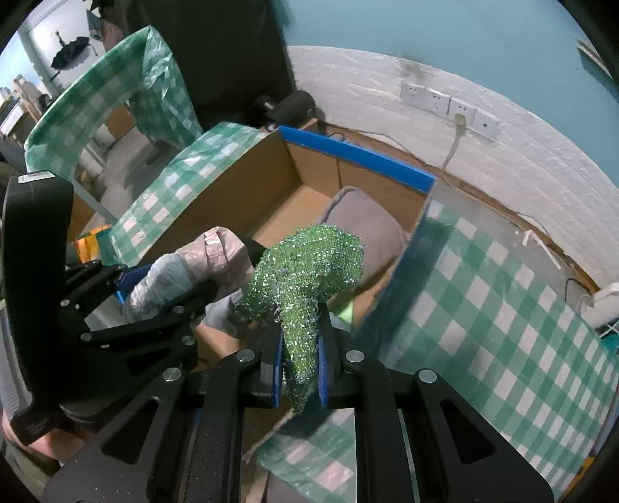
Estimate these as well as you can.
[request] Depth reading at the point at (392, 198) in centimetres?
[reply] Looks like 26 centimetres.
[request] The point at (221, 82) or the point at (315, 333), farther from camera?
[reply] That would be the point at (221, 82).
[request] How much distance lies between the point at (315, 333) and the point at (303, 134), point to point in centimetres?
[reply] About 26 centimetres, straight-line.
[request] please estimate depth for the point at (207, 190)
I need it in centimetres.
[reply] Roughly 27 centimetres from the viewpoint.
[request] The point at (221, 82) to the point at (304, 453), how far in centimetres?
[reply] Roughly 97 centimetres.
